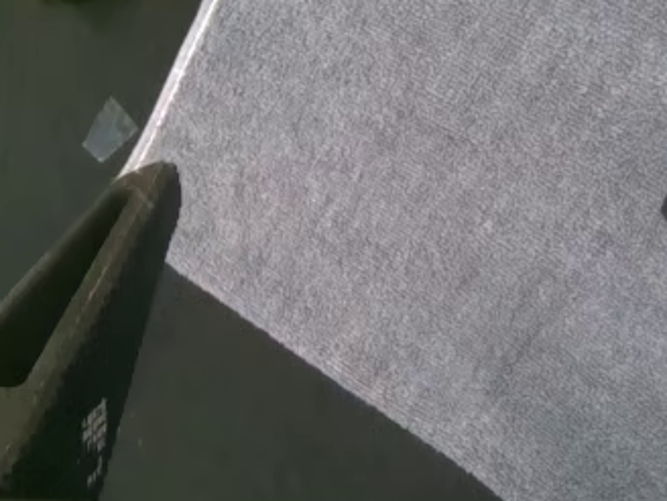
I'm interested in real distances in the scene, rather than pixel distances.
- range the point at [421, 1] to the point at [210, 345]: 17.4 centimetres
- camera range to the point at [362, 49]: 24.3 centimetres
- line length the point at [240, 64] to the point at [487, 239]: 12.0 centimetres
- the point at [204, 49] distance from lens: 27.1 centimetres
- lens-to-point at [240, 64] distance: 26.5 centimetres
